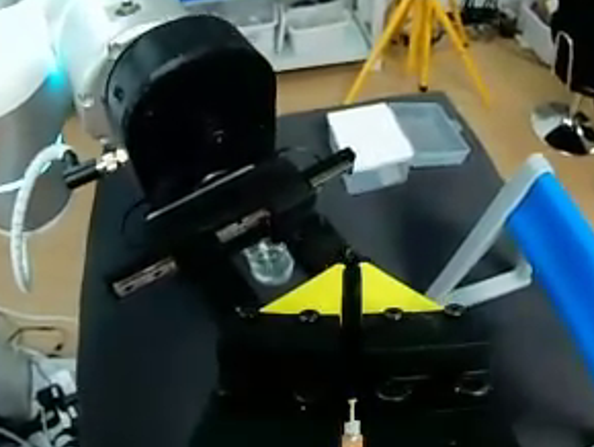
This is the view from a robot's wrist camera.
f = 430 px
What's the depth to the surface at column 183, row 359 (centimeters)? Roughly 54.2 cm.
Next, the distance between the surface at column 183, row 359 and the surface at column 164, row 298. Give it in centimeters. Roughly 9.7 cm.
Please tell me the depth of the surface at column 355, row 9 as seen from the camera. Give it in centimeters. Roughly 210.8 cm.
